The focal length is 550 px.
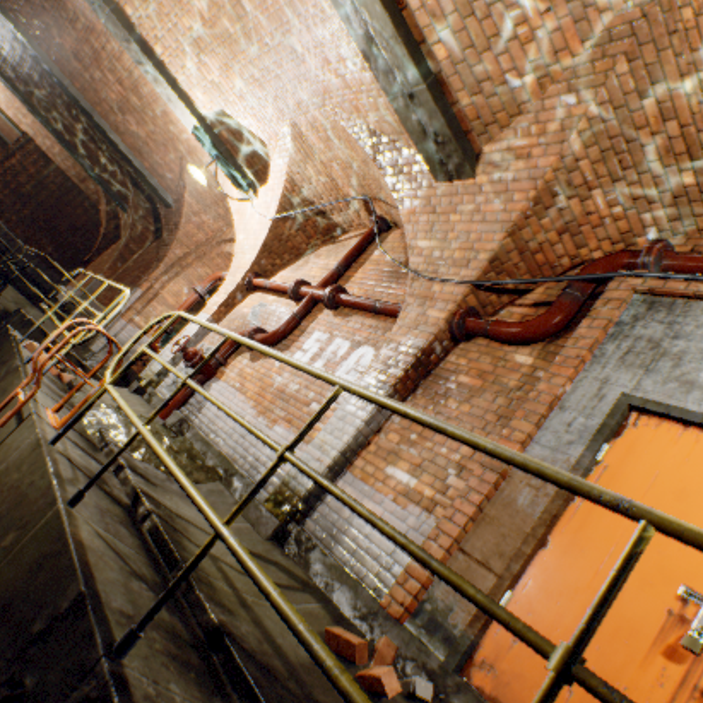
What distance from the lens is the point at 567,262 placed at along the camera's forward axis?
542 cm

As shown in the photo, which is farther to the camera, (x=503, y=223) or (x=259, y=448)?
(x=259, y=448)

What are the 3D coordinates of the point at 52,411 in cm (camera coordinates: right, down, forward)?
(-267, 52, 469)

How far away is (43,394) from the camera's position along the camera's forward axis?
17.0ft

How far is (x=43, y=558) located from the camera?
2552mm

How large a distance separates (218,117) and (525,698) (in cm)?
832

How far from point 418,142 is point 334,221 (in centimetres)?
346

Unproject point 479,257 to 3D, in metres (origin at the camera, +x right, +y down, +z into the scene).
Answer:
(1.23, -0.93, 5.43)

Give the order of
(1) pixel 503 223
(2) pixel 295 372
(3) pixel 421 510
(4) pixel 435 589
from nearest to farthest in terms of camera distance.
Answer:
(4) pixel 435 589 < (3) pixel 421 510 < (1) pixel 503 223 < (2) pixel 295 372

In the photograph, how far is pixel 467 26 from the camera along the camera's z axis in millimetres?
4452

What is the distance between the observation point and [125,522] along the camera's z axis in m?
3.56

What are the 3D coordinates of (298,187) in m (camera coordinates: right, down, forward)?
(-0.88, -2.64, 8.58)

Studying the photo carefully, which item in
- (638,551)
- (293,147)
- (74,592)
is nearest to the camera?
(638,551)

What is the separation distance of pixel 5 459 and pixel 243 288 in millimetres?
6088

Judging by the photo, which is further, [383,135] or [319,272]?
[319,272]

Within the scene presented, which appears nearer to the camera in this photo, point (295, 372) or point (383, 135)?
point (383, 135)

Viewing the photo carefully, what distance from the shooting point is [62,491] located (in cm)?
304

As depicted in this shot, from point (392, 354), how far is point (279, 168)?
4404 mm

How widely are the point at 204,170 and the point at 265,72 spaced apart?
7.52ft

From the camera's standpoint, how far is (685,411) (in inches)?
149

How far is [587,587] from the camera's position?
3.43m

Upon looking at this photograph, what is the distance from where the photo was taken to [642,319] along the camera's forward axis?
4.51 metres

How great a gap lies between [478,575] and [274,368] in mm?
4202
